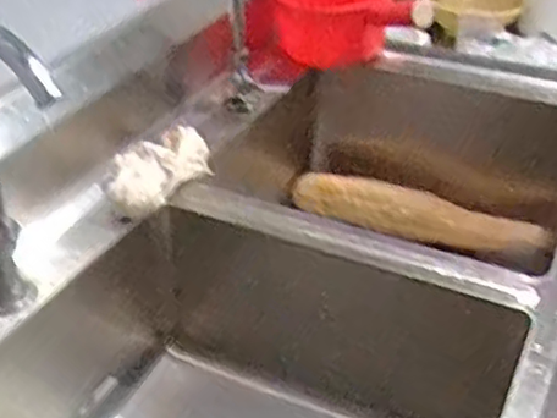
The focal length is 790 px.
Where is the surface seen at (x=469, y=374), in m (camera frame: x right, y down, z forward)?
(0.194, 0.168, 0.805)

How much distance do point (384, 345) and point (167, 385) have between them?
0.856 feet

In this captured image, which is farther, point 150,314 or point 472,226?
point 472,226

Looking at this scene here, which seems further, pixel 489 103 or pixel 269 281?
pixel 489 103

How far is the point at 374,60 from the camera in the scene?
130.6 centimetres

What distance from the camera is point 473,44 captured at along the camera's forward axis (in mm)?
1702

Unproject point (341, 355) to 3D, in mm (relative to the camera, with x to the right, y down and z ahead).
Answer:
(69, 159, 864)

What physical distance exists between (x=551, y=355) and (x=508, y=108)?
61.9 cm

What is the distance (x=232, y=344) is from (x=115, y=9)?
1.376 feet

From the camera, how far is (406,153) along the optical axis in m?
1.453

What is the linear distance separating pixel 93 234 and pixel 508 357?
17.62 inches

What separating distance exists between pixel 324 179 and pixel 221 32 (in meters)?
0.318

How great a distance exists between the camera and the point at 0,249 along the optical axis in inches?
26.94

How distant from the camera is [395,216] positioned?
1229mm

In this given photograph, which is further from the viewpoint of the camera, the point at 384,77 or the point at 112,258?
the point at 384,77

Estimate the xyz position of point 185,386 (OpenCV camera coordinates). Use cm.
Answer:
(-10.8, 20.5, 90.9)

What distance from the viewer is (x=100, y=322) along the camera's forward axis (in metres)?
0.915

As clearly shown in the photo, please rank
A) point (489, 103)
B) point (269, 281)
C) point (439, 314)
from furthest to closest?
point (489, 103)
point (269, 281)
point (439, 314)

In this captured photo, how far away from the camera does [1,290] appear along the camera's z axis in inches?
27.83

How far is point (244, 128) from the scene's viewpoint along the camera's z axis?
108.8 centimetres

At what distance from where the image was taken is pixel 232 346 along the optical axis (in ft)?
2.988

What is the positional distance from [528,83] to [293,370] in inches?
21.94

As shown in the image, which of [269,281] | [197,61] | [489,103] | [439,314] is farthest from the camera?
[489,103]
